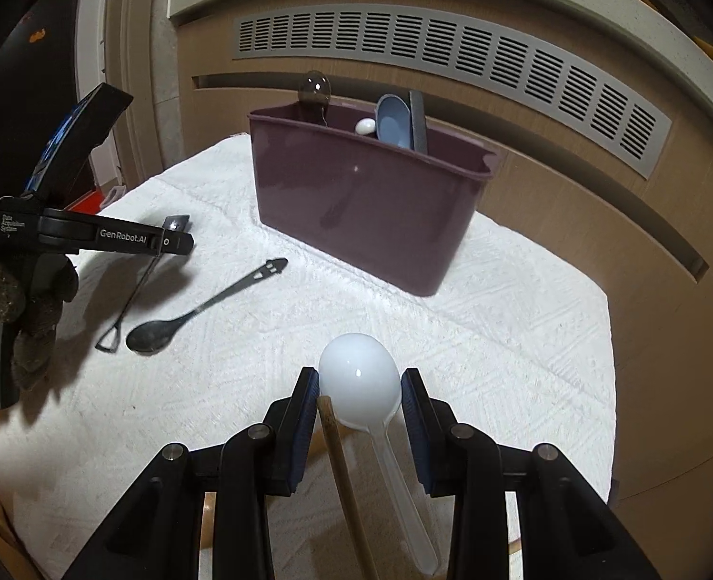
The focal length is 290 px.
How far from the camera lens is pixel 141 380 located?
14.4cm

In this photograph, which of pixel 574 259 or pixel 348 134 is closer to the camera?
pixel 348 134

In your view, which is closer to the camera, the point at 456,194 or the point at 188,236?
the point at 456,194

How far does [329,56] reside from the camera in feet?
0.906

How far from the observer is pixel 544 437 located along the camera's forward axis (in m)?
0.145

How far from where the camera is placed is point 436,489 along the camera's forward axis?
2.41 inches

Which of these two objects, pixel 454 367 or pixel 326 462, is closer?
pixel 326 462

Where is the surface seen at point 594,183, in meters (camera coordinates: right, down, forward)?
(0.248, -0.114, 0.217)

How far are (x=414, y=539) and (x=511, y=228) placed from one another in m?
0.315

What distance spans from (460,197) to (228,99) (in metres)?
0.459

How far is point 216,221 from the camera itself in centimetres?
25.4

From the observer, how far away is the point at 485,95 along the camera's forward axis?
228 mm

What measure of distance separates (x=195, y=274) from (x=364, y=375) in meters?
0.162

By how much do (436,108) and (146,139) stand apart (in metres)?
0.544

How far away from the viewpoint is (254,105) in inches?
14.90

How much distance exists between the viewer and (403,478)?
0.420 ft

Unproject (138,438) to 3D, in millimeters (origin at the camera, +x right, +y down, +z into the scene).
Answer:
(-128, 86, 120)

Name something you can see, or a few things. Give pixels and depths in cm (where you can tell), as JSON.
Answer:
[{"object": "white plastic spoon", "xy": [362, 376], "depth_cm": 12.7}, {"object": "dark spoon", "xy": [190, 314], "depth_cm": 18.3}, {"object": "white cloth", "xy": [527, 333], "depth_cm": 20.1}, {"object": "wooden stick", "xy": [337, 452]}, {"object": "grey vent", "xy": [457, 56], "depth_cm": 21.4}, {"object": "maroon utensil bin", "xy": [362, 199], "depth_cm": 18.6}]
